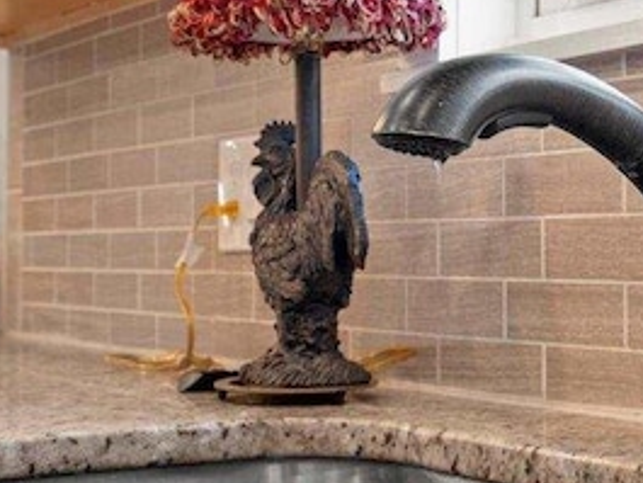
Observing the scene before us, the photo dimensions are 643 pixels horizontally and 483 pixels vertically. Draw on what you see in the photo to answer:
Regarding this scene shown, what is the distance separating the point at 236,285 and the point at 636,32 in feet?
2.37

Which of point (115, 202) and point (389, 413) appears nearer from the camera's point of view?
point (389, 413)

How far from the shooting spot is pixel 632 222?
3.91 feet

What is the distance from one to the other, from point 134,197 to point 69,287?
28 cm

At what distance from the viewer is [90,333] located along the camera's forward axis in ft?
7.04

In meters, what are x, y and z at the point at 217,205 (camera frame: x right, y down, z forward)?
(-0.13, -0.04, 1.76)

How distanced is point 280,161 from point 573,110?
0.54 meters

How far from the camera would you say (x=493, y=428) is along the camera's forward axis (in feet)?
3.63

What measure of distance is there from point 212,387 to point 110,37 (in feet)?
2.68

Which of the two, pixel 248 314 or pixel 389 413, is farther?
pixel 248 314

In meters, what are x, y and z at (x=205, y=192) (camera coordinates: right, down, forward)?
(-0.15, -0.06, 1.83)

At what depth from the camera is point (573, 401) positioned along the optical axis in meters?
1.25

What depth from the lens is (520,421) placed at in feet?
3.79

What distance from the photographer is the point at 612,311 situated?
3.98 ft

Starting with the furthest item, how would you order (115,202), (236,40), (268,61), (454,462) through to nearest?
(115,202)
(268,61)
(236,40)
(454,462)

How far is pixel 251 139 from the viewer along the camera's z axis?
1.71 metres

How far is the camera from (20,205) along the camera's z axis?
2409 mm

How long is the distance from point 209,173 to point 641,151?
1.01m

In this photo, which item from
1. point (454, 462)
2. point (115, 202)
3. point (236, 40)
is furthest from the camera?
point (115, 202)

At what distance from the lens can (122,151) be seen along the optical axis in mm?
2046

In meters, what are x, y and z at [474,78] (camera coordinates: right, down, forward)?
(0.08, -0.09, 0.77)

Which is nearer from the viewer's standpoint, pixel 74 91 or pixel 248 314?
pixel 248 314

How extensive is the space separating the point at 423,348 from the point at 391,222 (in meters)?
0.14
